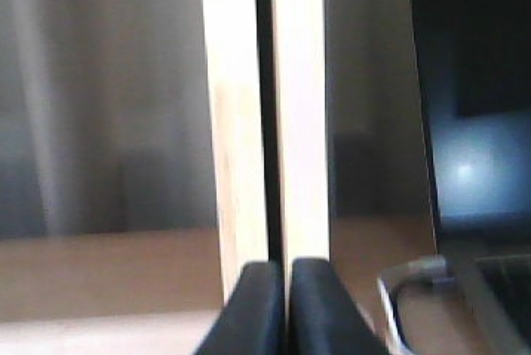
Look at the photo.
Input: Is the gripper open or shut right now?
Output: It looks closed, or very nearly so.
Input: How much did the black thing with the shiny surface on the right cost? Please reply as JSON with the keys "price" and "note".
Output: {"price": null, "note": "The photo doesn't show what it cost, so I can't tell."}
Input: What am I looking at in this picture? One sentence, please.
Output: It's a blurry close view of two pale upright strips with grey, see-through-looking panels beside them, a brownish surface below, a dark glossy object on the right, and dark gripper fingers at the bottom.
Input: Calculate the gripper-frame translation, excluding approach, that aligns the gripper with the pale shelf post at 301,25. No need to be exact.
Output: In the wrist camera view, aligning the jaws with the pale shelf post at 301,25 takes a move of 0.01 metres to the right and 0.01 metres up.
